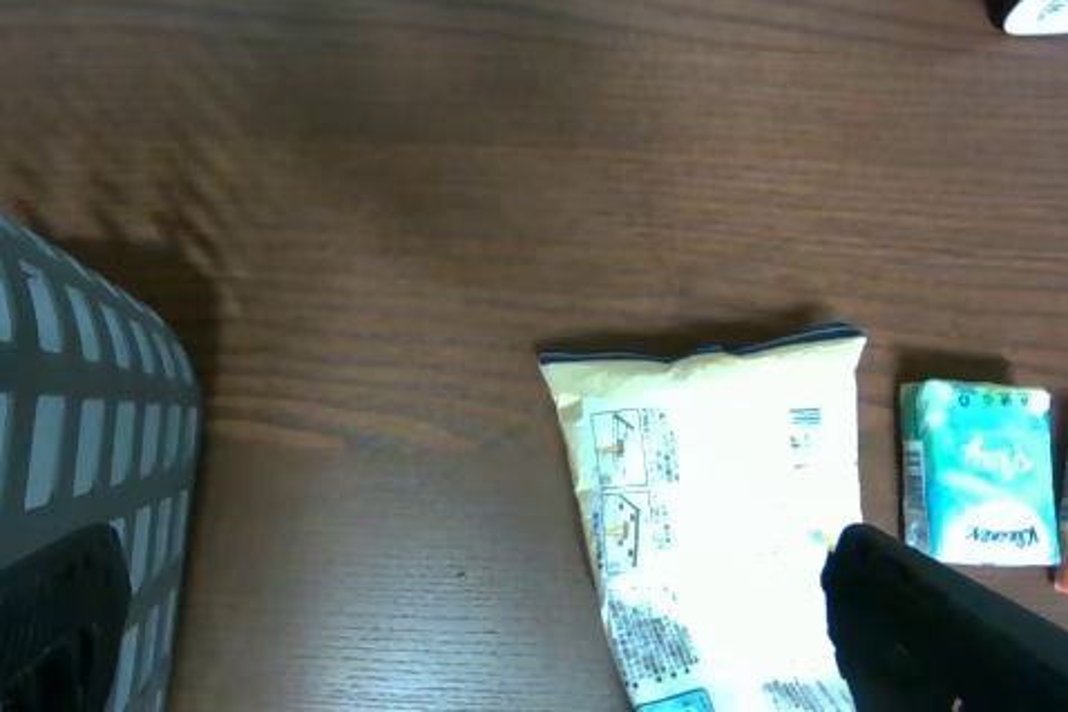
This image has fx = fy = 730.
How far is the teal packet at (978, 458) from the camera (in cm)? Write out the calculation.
True size ≈ 7.2 cm
Endpoints: (977, 386), (981, 564)
Apparent size = √((981 − 977)² + (564 − 386)²) = 178 px
Depth = focal length × true size ÷ apparent size = 730 × 7.2 ÷ 178 = 29.5 cm
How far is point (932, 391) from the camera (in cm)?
30.2
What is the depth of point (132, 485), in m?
0.232
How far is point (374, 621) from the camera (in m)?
0.312
